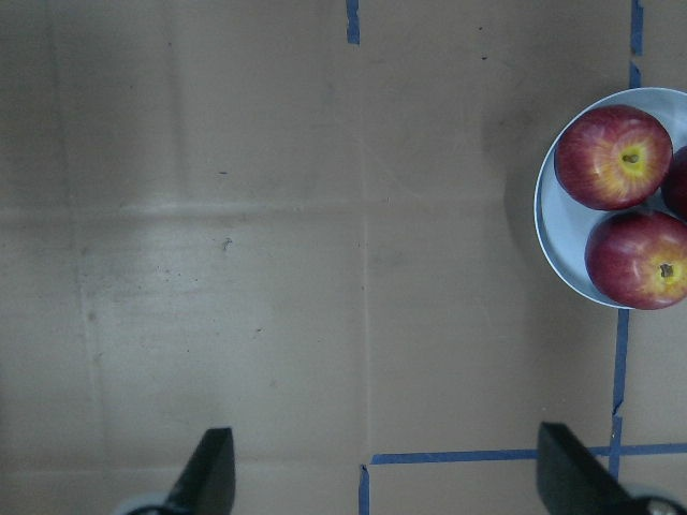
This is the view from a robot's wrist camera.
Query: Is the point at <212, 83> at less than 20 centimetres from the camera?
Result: no
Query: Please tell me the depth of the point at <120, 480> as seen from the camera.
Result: 46 centimetres
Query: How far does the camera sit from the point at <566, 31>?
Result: 40 centimetres
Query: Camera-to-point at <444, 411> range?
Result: 45 centimetres
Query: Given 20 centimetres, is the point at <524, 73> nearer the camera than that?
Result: no
